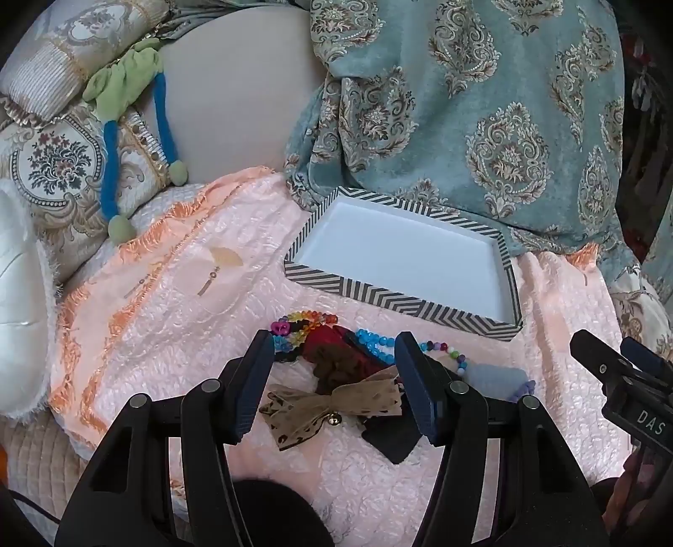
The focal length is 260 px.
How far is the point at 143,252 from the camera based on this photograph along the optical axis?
0.379 metres

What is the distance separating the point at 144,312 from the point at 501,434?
39.1 cm

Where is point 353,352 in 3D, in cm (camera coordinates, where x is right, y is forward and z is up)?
(1.9, 24.5, -7.5)

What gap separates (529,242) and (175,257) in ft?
2.178

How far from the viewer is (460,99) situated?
39.1 cm

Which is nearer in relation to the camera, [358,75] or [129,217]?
[358,75]

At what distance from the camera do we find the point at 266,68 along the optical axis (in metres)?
0.443

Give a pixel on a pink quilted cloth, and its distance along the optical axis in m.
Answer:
(177, 320), 0.284 m

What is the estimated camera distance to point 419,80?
373 mm

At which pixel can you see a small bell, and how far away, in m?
(334, 420), 0.203 m

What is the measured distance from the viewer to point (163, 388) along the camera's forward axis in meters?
0.208

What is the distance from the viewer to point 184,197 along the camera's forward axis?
56.6 cm

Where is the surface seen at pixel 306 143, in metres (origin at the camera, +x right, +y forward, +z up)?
(-0.053, 0.471, 0.265)

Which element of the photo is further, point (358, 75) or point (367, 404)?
point (358, 75)

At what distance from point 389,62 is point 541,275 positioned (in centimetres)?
52.0

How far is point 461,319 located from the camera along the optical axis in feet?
0.938

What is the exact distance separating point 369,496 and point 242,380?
0.636 feet

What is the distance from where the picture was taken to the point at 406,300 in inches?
11.77

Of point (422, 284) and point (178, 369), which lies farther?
point (422, 284)
